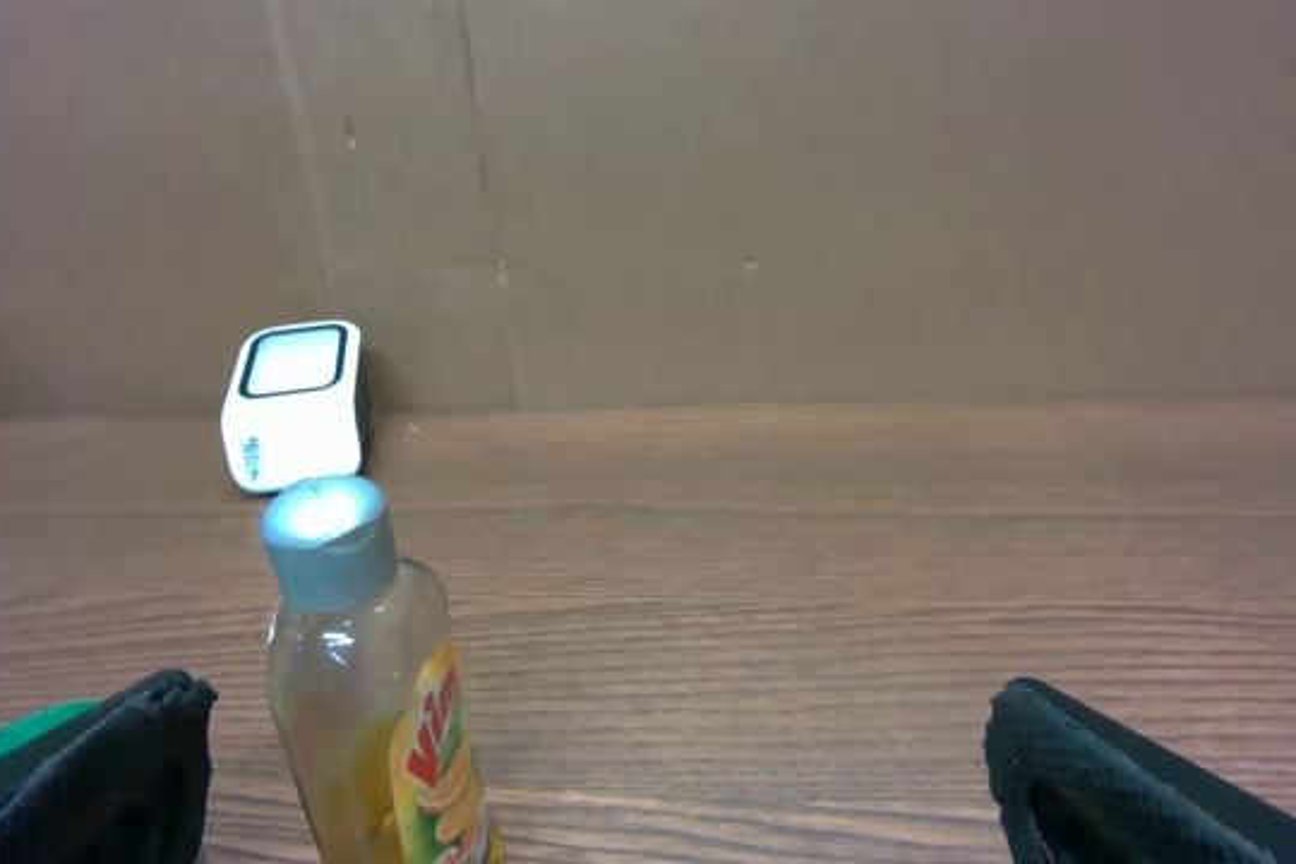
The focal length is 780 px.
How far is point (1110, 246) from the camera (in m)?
0.55
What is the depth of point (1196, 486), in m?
0.48
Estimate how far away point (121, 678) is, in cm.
38.7
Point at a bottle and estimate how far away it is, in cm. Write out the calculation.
Location: (366, 694)
Edges: (269, 702), (454, 660)
Size in the image = sqrt((454 - 269)**2 + (702 - 660)**2) = 190 px
Real size ~ 4.9 cm
Distance = focal length * real size / size in the image = 780 * 4.9 / 190 = 20.1 cm
